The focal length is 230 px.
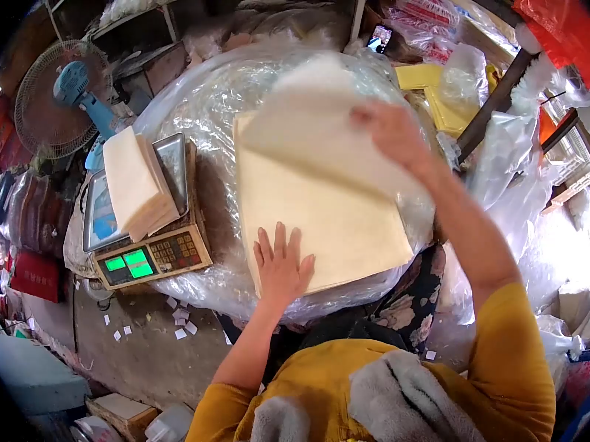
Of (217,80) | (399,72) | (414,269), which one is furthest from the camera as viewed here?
(217,80)

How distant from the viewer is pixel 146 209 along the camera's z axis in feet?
1.136

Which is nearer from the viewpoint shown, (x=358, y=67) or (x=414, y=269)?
(x=414, y=269)

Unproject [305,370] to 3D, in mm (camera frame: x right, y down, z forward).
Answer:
(14, 255, 327)

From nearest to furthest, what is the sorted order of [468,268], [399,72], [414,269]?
[468,268]
[414,269]
[399,72]

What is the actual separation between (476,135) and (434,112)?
16.5 cm

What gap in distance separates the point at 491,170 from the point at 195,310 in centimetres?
109.7

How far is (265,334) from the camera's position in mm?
368

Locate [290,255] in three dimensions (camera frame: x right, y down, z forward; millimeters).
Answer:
(-9, 69, 456)

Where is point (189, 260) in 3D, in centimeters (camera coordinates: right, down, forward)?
(-23.1, 8.7, 45.5)

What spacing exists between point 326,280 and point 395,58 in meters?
0.887

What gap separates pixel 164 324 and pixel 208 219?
0.692 metres

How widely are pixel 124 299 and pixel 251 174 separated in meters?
0.987

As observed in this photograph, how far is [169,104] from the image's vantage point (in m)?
0.621

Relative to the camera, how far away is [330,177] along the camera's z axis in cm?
49.3

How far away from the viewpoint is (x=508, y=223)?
530 mm

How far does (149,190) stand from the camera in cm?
34.1

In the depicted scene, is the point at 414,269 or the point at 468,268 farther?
the point at 414,269

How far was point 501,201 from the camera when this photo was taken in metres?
0.534

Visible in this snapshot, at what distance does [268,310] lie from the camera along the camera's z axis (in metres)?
0.394

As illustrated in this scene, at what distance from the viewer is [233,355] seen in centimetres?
33.4

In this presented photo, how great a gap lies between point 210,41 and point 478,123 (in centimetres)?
97.6
